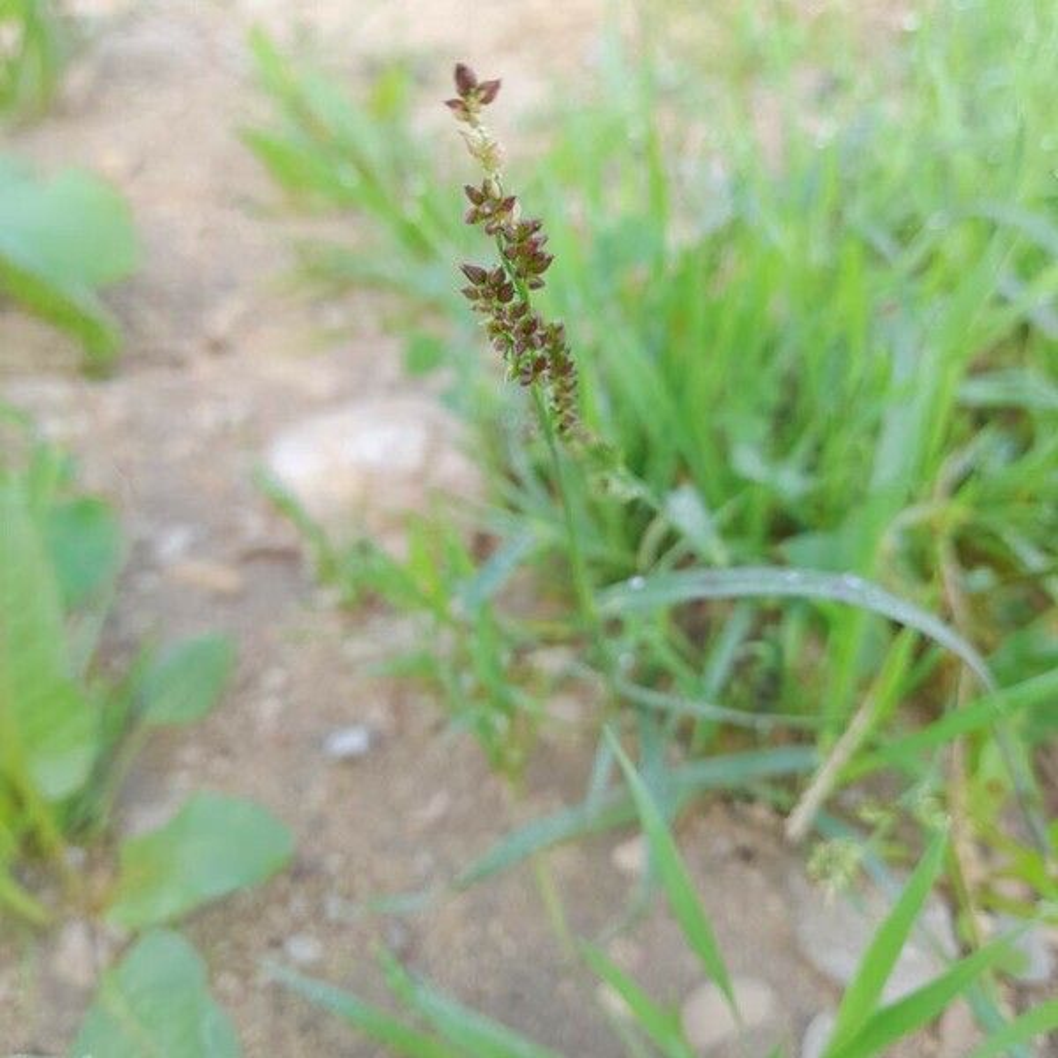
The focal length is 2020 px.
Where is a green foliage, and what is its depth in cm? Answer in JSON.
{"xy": [196, 859], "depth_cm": 46.0}
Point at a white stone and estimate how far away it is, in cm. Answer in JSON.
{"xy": [372, 462], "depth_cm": 58.2}
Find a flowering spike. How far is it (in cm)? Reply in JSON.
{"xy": [515, 268], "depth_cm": 36.6}
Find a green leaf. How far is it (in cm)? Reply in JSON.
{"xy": [785, 588], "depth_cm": 43.7}
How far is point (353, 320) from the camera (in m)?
0.663
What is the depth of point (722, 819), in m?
0.482
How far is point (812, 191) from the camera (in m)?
0.590
